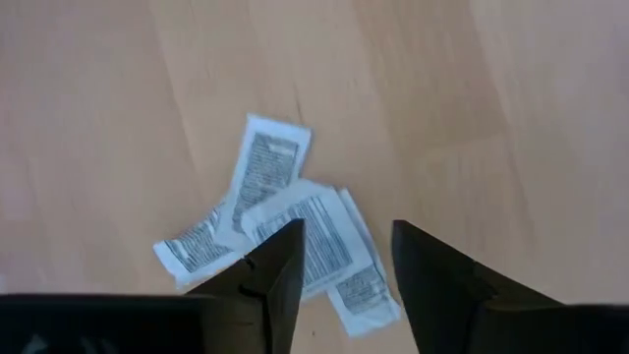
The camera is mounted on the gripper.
Relative to the gripper's current aim, how far over and up or down is the white packet at (276,141)? Measure in m.
Answer: left: 0.029 m, up: 0.022 m
depth from camera for the white packet at (276,141)
Measure in m.
Answer: 0.146 m
